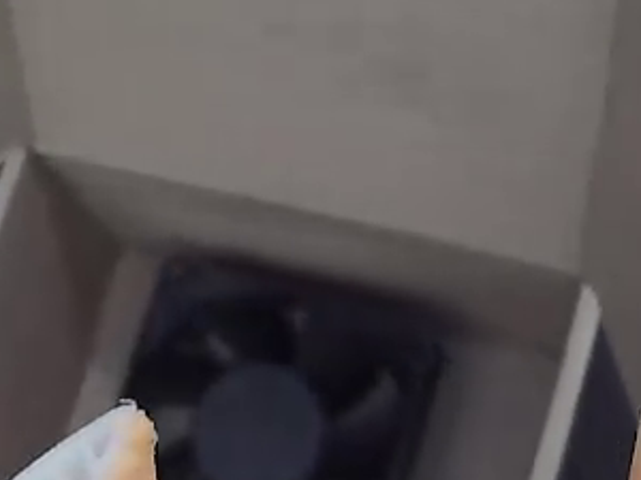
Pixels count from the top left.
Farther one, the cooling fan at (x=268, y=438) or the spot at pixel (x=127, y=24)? cooling fan at (x=268, y=438)
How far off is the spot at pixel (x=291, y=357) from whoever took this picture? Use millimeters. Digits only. 377
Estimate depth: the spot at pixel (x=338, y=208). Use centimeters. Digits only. 31.3
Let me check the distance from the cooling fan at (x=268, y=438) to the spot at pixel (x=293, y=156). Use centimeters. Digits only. 9.8
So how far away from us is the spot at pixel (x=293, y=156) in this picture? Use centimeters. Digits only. 30.6
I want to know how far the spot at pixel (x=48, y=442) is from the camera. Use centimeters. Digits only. 38.7
